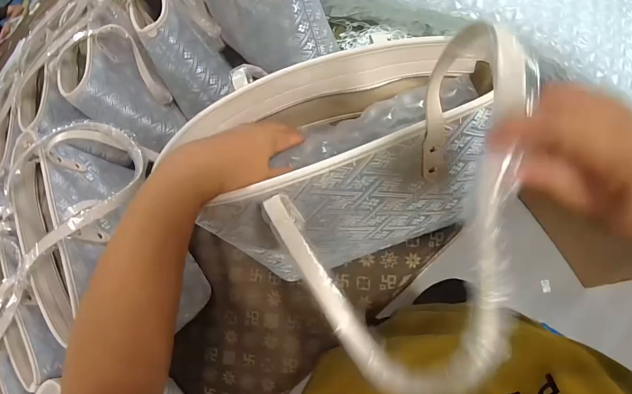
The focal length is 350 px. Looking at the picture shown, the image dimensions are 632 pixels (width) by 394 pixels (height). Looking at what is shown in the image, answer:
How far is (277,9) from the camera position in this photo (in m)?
0.40

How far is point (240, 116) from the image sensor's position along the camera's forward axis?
0.34 meters

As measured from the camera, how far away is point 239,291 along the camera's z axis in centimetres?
52.5

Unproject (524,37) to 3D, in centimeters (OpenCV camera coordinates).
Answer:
(28.8, -24.7, 40.8)

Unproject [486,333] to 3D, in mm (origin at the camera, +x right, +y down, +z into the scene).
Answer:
(80, 62, 143)

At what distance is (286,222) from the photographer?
258 millimetres

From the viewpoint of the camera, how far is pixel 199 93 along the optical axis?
1.832ft

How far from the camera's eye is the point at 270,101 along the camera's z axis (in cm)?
33.7

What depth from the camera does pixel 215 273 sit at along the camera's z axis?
54.2 cm

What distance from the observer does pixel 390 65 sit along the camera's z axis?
320mm

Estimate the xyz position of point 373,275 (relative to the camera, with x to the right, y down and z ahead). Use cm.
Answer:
(8.1, 11.1, 49.0)

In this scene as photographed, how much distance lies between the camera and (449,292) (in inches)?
25.34
